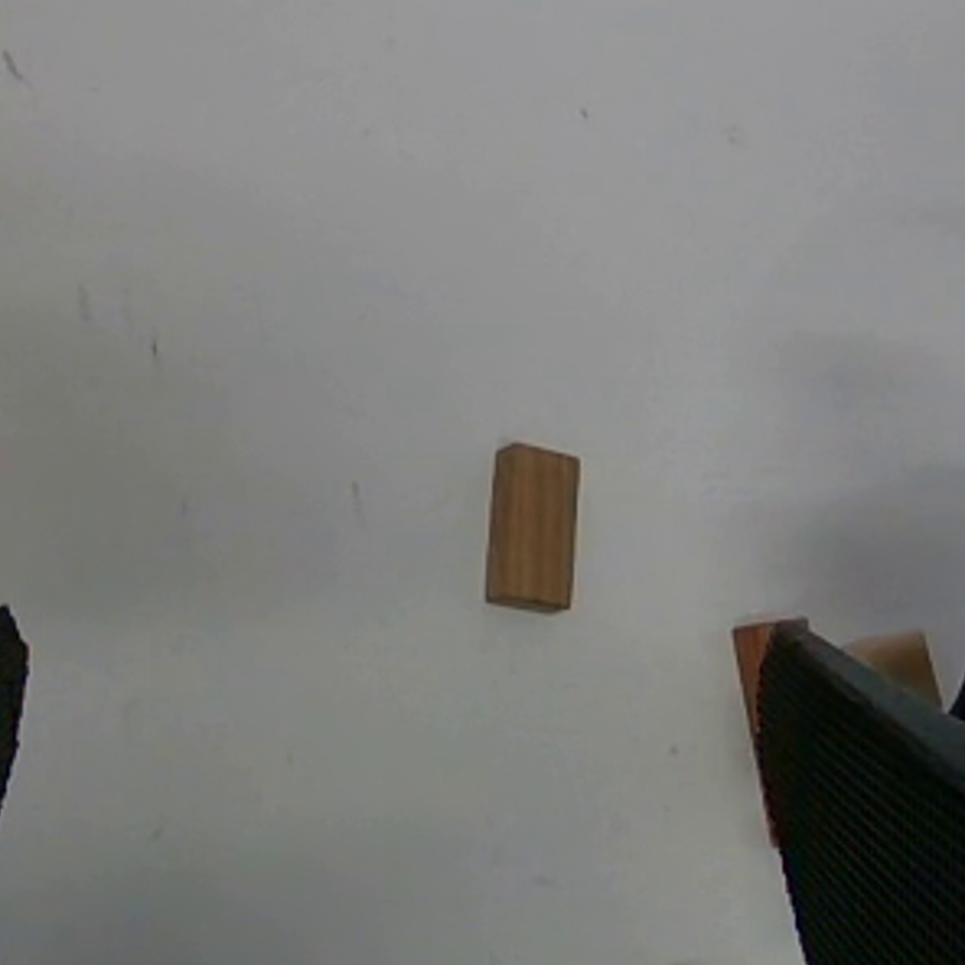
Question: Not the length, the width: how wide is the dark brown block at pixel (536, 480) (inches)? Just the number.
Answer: 1.3

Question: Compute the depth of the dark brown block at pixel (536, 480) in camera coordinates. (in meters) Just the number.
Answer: 0.484

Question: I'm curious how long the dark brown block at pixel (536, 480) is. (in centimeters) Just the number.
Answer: 6.0

